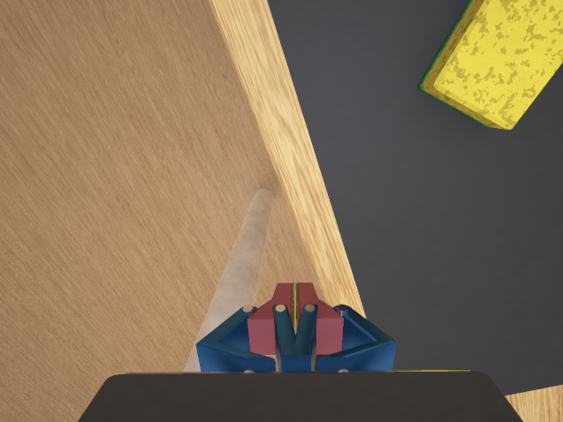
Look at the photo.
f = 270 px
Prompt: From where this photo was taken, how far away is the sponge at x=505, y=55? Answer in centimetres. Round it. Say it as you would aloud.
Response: fourteen centimetres

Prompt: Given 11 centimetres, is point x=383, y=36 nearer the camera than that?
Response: no

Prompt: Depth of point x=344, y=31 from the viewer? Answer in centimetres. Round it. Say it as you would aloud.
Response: sixteen centimetres

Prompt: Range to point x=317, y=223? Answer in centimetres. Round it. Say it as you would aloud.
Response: twenty-one centimetres

